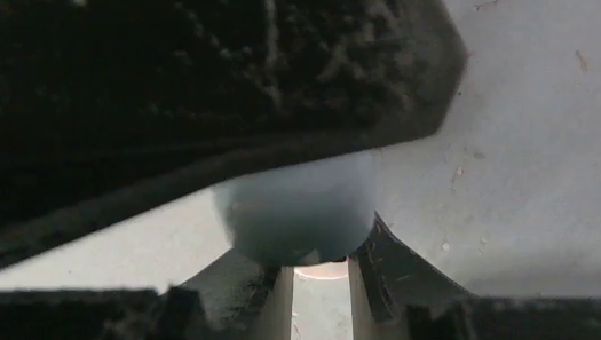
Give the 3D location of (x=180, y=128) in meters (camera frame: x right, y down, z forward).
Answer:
(-0.011, -0.004, 0.044)

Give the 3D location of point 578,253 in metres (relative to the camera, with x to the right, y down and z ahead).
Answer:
(0.091, 0.027, 0.157)

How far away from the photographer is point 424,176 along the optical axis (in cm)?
16.3

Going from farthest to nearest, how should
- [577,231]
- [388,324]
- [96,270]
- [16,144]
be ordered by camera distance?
[96,270]
[577,231]
[388,324]
[16,144]

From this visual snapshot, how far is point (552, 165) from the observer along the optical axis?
0.518 feet

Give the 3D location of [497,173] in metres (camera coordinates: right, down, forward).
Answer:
(0.065, 0.001, 0.160)

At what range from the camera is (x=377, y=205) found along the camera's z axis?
0.542ft

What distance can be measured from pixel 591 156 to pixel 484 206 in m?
0.038

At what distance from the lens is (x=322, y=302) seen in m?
0.168

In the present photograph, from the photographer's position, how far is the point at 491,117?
0.160m

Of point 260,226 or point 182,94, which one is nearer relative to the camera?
point 182,94

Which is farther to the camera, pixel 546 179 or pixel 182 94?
pixel 546 179

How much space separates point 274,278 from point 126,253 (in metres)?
0.098

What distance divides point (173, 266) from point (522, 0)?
0.149m

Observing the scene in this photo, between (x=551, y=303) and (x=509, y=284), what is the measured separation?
0.139m

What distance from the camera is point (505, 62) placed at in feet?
0.522

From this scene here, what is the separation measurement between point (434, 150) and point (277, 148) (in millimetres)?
122

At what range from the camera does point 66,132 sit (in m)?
0.040

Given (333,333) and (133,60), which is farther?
(333,333)

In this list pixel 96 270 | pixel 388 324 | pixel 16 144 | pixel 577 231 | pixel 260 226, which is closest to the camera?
pixel 16 144

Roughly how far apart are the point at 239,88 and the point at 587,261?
154mm

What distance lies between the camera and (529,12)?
0.158 m

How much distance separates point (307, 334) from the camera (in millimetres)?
169
